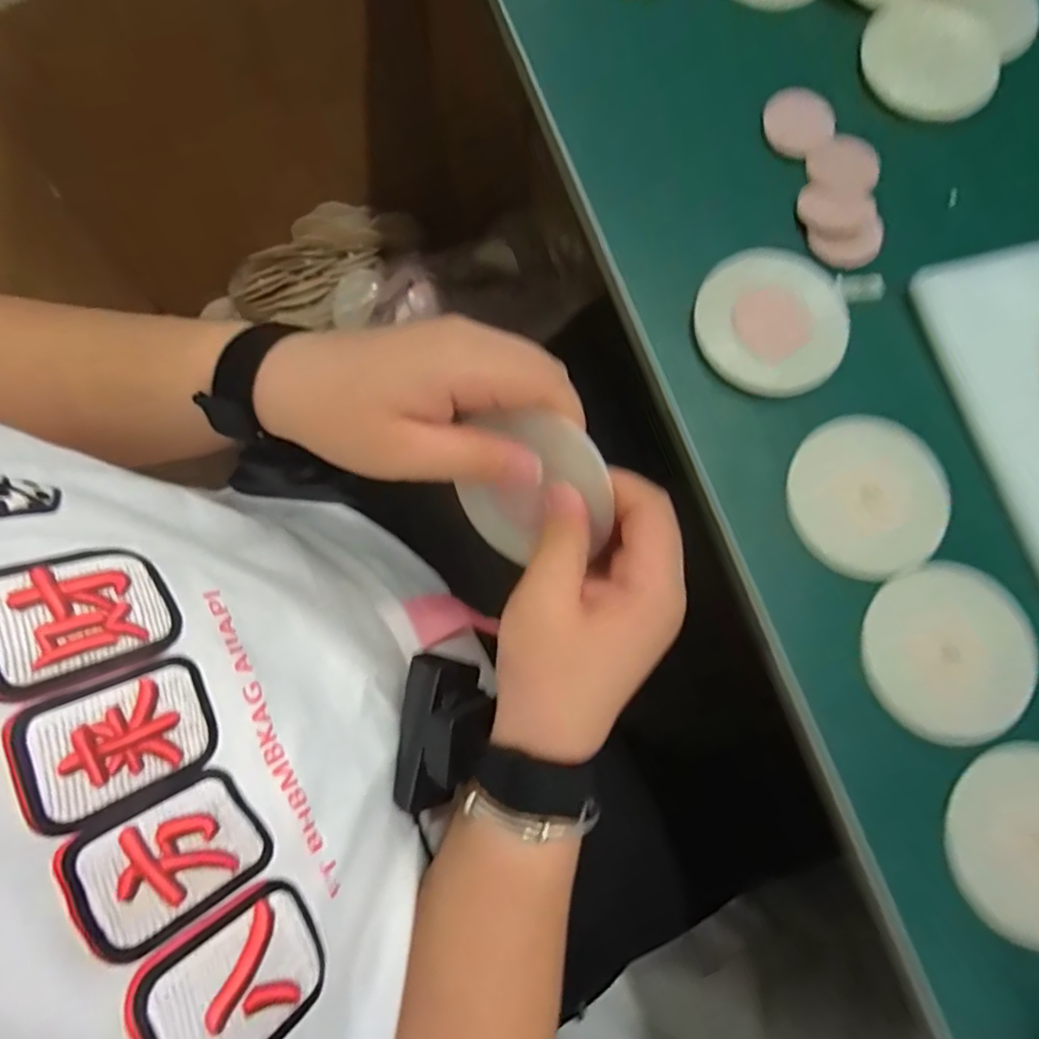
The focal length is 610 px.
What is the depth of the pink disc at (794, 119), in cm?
38.7
